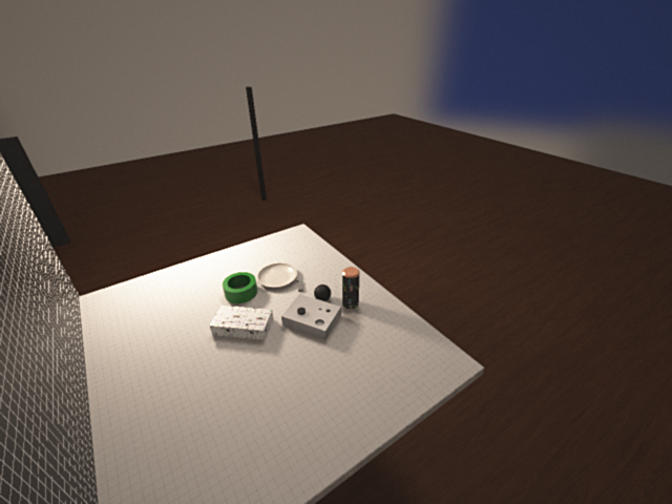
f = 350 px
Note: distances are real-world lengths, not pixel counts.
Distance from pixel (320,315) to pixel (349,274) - 147 mm
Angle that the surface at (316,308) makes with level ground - 1 degree
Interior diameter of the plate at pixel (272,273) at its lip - 133 mm
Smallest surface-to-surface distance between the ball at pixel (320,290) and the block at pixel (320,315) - 15 mm
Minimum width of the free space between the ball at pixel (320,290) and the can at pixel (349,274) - 38 mm
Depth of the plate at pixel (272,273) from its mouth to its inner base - 16 mm
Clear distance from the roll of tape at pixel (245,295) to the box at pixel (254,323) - 53 mm
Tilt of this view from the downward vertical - 56 degrees
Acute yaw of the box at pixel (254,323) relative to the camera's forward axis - 82 degrees
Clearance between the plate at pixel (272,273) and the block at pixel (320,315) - 88 mm
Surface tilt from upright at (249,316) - 90 degrees
